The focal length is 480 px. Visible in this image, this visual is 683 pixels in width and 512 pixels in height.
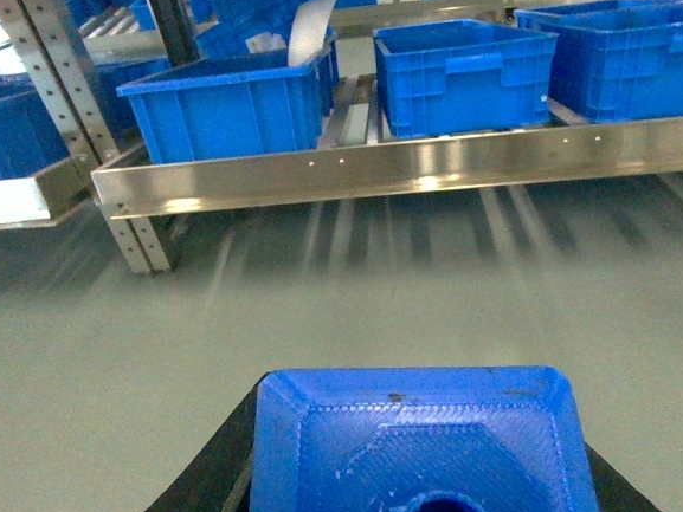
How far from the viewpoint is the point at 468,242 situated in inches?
48.95

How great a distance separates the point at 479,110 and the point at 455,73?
9.2 cm

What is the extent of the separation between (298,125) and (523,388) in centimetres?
89.2

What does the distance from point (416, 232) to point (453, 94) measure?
0.455m

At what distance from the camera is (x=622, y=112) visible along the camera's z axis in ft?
2.957

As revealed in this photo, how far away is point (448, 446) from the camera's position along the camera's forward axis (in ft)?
0.200

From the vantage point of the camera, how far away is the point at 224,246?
139.6 cm

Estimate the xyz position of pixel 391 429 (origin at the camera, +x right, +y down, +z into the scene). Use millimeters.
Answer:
(7, 23, 62)

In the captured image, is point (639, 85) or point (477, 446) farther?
point (639, 85)

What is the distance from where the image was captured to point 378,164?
0.919m

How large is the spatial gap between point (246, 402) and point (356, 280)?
1100 millimetres

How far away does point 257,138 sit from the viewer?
927 mm

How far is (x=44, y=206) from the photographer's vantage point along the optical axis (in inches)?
40.20

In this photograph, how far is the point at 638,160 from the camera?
87.5cm

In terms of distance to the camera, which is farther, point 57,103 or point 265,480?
point 57,103

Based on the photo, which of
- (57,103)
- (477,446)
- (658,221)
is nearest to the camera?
(477,446)

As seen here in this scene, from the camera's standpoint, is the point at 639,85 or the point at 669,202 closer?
the point at 639,85

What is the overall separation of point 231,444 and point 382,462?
25 mm

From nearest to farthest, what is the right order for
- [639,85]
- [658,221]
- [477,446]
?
[477,446]
[639,85]
[658,221]

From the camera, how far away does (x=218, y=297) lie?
1199 millimetres

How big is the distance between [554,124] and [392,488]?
40.29 inches

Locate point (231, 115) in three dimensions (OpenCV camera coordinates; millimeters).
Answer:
(-205, -263, 908)

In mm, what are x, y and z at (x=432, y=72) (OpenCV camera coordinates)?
(173, -350, 914)
